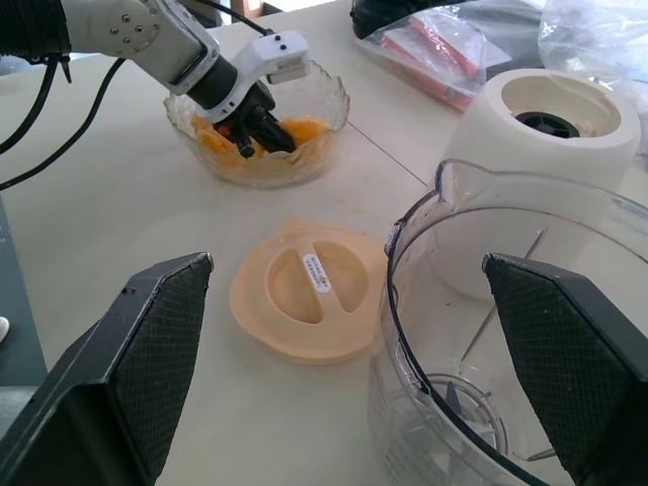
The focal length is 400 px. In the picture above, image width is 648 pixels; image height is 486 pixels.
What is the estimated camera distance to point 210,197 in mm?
402

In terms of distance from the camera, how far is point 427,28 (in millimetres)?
550

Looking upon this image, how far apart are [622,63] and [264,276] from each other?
526mm

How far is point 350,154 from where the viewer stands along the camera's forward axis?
45.4 cm

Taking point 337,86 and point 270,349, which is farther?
point 337,86

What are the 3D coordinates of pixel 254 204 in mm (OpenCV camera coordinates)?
(-64, -38, 398)

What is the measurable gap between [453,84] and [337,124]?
179mm

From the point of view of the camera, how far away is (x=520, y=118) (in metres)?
0.283

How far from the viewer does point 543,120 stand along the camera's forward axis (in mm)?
288

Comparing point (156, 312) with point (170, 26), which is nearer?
point (156, 312)

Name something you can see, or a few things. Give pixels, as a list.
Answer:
- glass bowl (330, 100)

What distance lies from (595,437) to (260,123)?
1.176ft

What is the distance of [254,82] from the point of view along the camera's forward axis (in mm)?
358

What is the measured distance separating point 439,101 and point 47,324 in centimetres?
49.7

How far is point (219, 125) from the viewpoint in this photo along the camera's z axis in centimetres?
37.0

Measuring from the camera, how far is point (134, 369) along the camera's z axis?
0.197 feet

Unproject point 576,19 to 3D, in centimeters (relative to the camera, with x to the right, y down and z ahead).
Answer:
(34.4, -29.9, 53.1)

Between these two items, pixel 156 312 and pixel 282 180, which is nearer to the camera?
pixel 156 312
